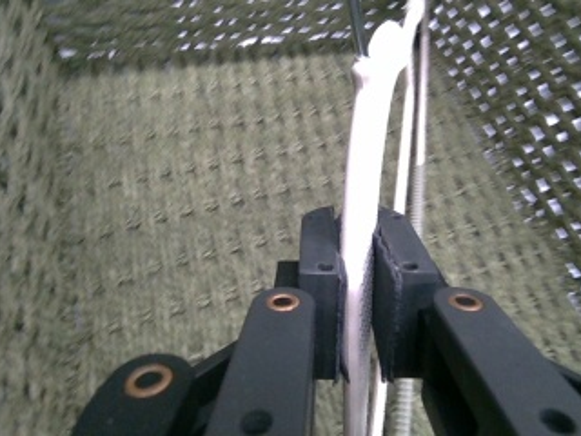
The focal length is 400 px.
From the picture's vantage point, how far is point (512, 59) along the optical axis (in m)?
0.223

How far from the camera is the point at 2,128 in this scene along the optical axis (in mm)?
146

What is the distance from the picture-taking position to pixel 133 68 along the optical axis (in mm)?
248

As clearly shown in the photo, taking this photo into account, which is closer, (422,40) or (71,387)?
(71,387)

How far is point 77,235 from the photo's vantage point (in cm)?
19.7

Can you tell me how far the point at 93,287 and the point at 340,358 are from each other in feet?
0.472

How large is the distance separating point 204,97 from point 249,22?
0.056 meters

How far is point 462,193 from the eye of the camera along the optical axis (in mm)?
233

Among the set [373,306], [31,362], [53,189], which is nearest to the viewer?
[373,306]

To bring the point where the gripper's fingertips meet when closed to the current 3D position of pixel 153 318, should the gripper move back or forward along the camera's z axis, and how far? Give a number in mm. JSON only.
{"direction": "forward", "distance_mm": 69}

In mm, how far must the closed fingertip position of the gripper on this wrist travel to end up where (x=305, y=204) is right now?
105

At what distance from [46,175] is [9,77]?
42mm

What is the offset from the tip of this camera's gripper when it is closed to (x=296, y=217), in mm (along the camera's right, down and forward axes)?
(-12, -8, 100)

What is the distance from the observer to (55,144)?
8.15 inches

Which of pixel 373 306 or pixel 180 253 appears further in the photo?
pixel 180 253

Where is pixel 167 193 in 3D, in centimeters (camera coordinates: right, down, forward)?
(-6.4, -1.3, 21.2)

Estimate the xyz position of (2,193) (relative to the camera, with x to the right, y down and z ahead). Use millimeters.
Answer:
(-96, -8, 136)

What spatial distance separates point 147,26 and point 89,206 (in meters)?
0.112

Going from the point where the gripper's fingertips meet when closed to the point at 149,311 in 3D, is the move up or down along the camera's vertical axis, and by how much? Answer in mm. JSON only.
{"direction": "down", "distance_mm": 35}

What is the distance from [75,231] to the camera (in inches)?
7.79

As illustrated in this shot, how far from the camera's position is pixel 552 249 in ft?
0.716

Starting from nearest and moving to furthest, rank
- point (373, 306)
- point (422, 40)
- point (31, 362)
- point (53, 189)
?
point (373, 306) < point (31, 362) < point (53, 189) < point (422, 40)

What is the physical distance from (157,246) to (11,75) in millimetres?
92

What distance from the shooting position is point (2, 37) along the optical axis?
6.28 inches

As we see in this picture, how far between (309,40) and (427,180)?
0.127 meters

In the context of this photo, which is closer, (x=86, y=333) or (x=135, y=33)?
(x=86, y=333)

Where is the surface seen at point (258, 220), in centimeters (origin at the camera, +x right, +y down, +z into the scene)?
(-1.6, 0.1, 21.0)
